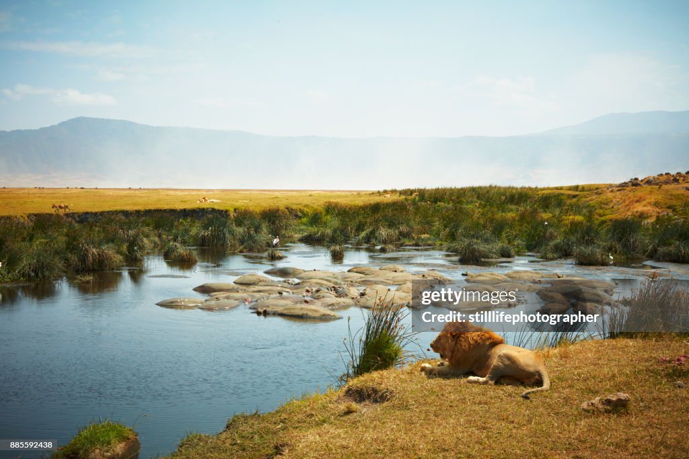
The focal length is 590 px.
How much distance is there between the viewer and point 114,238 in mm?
22781

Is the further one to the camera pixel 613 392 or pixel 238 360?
pixel 238 360

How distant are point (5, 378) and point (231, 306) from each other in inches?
222

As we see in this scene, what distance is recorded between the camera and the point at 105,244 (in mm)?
20906

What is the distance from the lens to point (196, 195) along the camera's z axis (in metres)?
57.5

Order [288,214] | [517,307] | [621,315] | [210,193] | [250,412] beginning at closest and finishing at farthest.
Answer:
[250,412] < [621,315] < [517,307] < [288,214] < [210,193]

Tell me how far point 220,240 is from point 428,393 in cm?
2336

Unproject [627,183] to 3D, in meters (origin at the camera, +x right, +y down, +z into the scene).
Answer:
(17.77, -2.92, 37.25)

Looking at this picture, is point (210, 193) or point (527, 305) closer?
point (527, 305)

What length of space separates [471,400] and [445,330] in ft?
3.33

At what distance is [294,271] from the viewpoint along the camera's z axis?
1912 cm

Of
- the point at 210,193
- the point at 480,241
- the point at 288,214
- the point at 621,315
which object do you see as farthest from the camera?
the point at 210,193

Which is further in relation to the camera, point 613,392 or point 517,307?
point 517,307

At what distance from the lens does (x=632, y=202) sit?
31672 millimetres

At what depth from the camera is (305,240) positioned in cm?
3186

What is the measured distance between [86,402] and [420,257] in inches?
680

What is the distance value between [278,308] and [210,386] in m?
4.83

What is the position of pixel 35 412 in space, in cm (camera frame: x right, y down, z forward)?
(-404, 240, 777)

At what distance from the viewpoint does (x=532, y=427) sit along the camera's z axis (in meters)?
5.24

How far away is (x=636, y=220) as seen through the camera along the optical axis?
2720 centimetres

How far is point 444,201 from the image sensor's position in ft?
140

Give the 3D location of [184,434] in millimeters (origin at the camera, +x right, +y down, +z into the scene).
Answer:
(-1868, 2399, 6934)

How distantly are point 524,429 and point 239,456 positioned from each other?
106 inches
